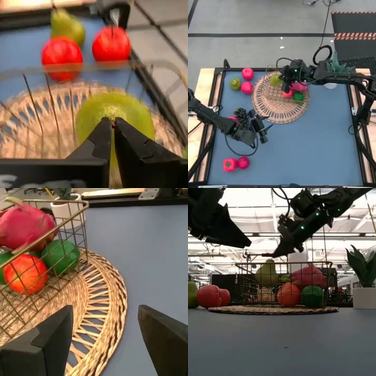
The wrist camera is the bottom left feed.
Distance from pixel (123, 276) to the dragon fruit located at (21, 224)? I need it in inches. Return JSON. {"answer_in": 8.2}
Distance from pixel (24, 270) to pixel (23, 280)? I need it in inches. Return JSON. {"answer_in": 0.7}
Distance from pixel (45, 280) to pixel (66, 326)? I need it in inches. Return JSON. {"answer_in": 9.6}
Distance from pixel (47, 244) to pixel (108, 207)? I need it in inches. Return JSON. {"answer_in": 13.4}
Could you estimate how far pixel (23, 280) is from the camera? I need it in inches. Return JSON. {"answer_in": 11.2}
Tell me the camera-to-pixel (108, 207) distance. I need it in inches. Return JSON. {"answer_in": 22.9}
